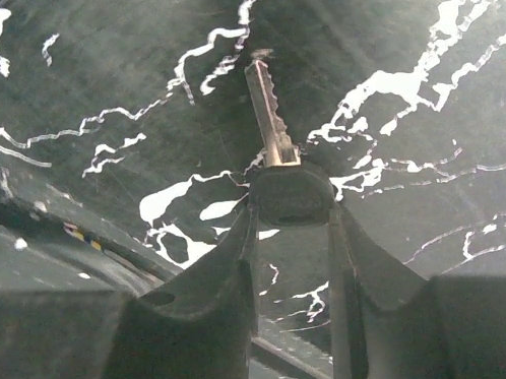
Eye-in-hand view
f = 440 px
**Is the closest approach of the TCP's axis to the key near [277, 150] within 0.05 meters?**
yes

